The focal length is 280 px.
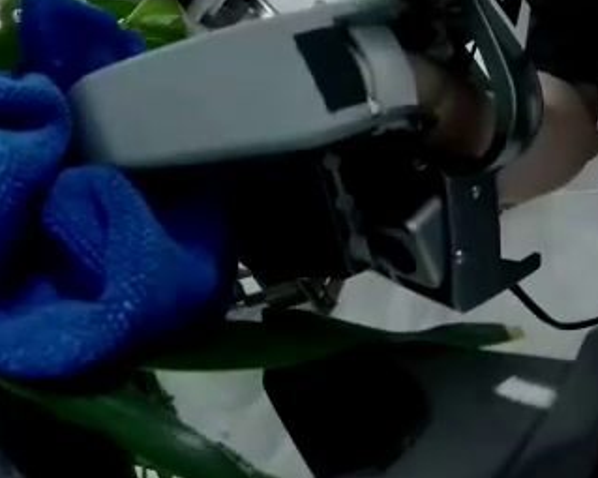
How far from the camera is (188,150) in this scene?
0.063 metres

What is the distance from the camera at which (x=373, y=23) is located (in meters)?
0.082

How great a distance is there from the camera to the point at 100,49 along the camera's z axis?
0.063 meters

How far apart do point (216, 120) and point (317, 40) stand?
0.038 metres

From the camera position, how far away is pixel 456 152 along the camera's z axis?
122 millimetres

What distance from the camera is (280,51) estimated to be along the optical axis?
0.212 ft

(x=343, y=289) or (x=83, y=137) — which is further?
(x=343, y=289)

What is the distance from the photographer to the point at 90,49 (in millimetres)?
60

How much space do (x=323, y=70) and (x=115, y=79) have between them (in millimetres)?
57

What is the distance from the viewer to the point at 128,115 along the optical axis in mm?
56

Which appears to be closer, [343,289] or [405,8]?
[405,8]

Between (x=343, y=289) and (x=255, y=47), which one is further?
(x=343, y=289)

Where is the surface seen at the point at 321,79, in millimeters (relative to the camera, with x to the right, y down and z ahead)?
(8, -43, 71)

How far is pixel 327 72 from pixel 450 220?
0.087 metres

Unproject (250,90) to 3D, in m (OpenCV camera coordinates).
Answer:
(-0.011, -0.037, 0.064)

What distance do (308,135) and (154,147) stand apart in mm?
41

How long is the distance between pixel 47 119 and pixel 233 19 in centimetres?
296.4

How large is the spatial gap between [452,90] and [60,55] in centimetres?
14.7

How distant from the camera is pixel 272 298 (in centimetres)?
317.2

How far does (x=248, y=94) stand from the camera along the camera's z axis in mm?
64

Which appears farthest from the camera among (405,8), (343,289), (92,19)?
(343,289)

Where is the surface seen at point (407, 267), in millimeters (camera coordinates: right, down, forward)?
(49, 13, 135)

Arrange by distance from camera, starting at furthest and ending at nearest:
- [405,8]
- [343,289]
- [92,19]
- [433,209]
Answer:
[343,289]
[433,209]
[405,8]
[92,19]
